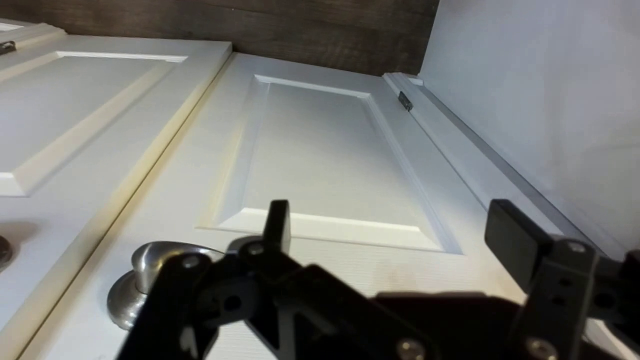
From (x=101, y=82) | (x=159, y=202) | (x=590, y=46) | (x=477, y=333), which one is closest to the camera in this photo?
(x=477, y=333)

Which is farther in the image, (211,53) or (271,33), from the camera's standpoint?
(271,33)

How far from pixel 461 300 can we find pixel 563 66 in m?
0.615

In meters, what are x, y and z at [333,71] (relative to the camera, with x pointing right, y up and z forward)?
(0.034, 0.329, 1.100)

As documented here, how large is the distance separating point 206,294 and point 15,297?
22.7 cm

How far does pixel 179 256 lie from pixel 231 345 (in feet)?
0.657

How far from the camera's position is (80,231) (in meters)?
0.308

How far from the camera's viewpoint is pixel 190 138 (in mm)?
572

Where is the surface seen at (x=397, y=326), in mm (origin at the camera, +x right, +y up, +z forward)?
(15, -30, 75)

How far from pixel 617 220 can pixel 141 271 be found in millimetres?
540

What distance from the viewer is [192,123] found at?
2.040 ft

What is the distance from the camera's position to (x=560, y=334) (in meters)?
0.073

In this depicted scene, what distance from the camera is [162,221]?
394mm

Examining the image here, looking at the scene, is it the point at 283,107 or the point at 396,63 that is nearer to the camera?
the point at 283,107

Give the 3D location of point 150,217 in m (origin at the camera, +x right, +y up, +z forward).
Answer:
(-0.186, -0.040, 0.396)

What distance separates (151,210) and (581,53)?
62.0cm

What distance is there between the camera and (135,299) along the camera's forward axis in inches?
11.33

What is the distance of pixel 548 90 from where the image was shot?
0.592m

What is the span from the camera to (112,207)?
367 mm

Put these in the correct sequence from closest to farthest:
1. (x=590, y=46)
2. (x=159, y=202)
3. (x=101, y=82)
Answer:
(x=159, y=202) → (x=590, y=46) → (x=101, y=82)

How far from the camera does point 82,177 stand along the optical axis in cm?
38.0

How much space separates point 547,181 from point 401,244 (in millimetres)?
314
